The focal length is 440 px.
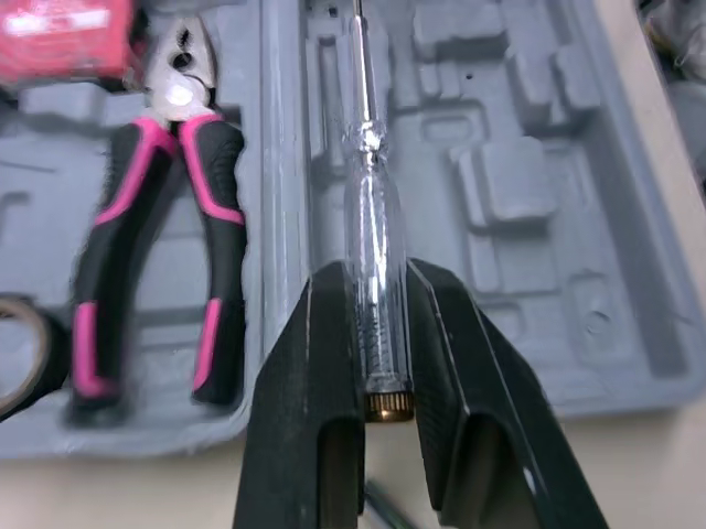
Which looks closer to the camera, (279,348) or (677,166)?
(279,348)

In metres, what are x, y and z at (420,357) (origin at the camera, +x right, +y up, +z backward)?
(0.012, -0.016, -0.075)

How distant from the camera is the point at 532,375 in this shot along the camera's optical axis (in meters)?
0.063

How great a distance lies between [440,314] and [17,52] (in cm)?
19.6

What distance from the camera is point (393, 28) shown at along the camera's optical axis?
0.171 metres

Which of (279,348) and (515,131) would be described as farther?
(515,131)

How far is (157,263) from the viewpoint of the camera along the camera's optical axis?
153mm

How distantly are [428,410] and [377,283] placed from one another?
0.032 meters

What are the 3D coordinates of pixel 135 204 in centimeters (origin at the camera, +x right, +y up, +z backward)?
(-7.4, 2.0, -14.6)

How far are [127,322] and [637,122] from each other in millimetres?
186

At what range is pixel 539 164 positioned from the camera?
142 millimetres

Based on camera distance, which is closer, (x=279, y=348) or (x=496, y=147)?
(x=279, y=348)

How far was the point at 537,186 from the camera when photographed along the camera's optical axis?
13.9 centimetres

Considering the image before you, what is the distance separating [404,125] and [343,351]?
0.117m

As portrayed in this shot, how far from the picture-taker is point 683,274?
127 millimetres

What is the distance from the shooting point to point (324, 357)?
0.064 metres

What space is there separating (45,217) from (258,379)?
5.79 inches

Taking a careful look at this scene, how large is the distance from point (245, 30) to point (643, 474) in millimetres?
210

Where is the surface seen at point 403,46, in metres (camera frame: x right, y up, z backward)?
(0.019, 0.085, -0.168)

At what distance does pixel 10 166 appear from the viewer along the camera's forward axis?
16.9 centimetres

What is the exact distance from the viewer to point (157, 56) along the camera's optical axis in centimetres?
17.0
